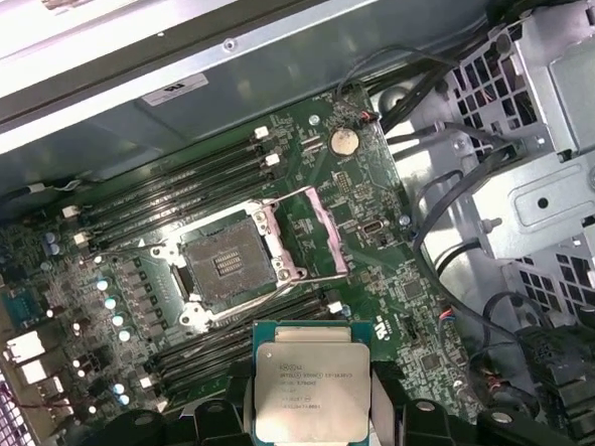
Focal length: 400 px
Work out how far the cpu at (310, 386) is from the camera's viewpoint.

143 mm, roughly.

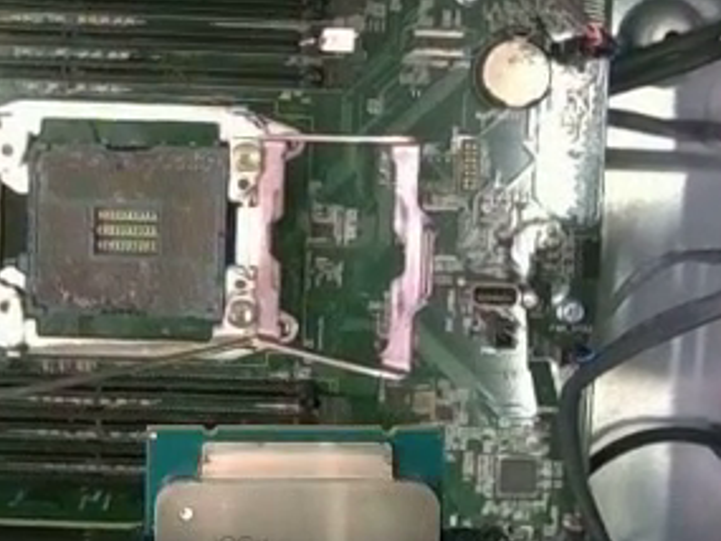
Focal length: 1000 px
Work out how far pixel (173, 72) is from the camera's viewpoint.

290 mm, roughly.

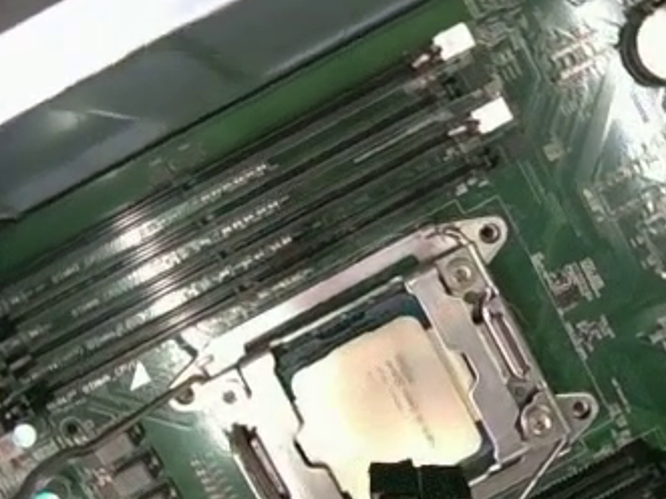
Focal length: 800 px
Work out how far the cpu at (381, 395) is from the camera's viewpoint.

217 mm, roughly.

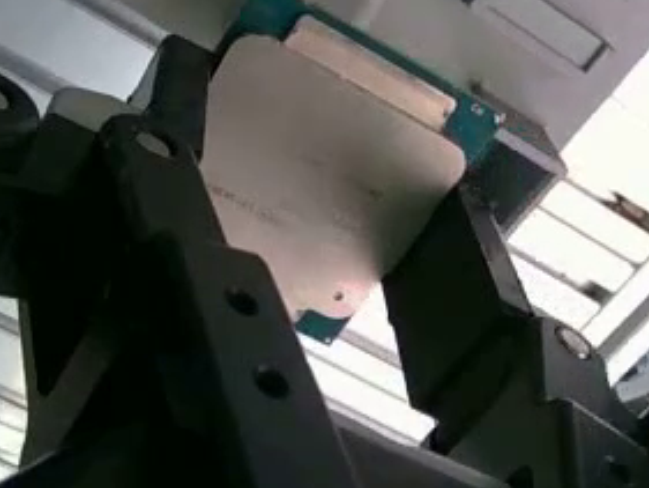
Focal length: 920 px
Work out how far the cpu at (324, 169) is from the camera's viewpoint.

144 mm, roughly.

